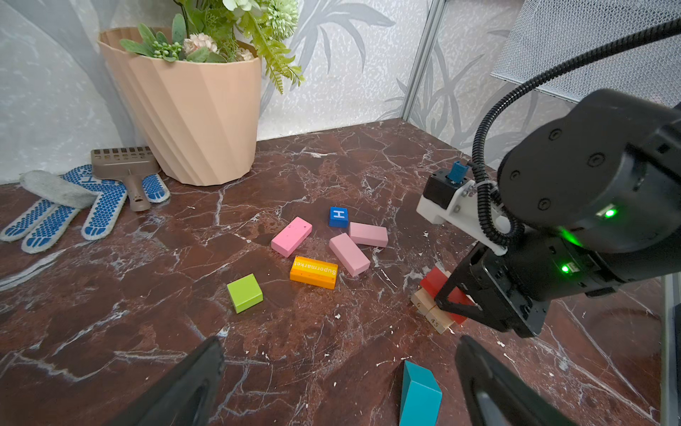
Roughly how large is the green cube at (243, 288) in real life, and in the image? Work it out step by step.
Physical size ≈ 3.3 cm
Endpoints: (239, 279), (251, 306)
Size in the image = √((251 − 239)² + (306 − 279)²) = 30 px
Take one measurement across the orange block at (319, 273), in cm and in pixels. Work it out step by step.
Physical size ≈ 5.7 cm
Endpoints: (292, 267), (336, 277)
Size in the image = √((336 − 292)² + (277 − 267)²) = 45 px
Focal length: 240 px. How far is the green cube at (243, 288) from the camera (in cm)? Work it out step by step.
Distance = focal length × physical size ÷ size in the image = 240 × 3.3 ÷ 30 = 26.4 cm
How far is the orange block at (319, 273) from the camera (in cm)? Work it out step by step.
Distance = focal length × physical size ÷ size in the image = 240 × 5.7 ÷ 45 = 30.4 cm
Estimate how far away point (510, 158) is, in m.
0.154
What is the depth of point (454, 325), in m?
0.301
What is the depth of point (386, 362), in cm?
25.5
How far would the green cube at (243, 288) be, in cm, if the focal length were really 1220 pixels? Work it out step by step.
Distance = focal length × physical size ÷ size in the image = 1220 × 3.3 ÷ 30 = 134.2 cm
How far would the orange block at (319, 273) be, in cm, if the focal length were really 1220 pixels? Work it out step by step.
Distance = focal length × physical size ÷ size in the image = 1220 × 5.7 ÷ 45 = 154.5 cm
